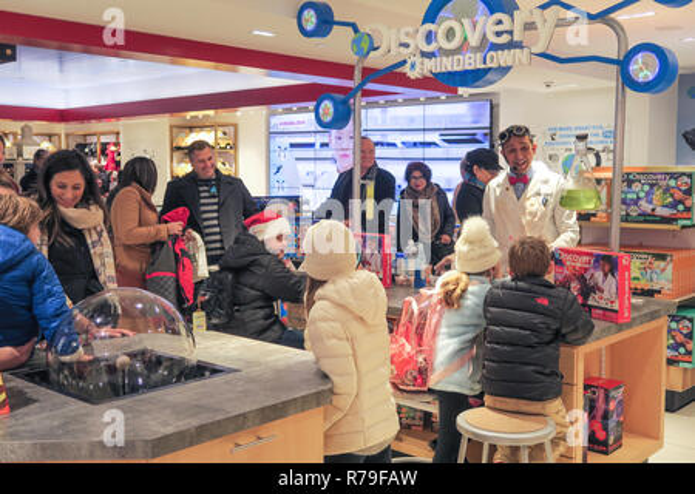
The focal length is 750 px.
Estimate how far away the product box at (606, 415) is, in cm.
380.1
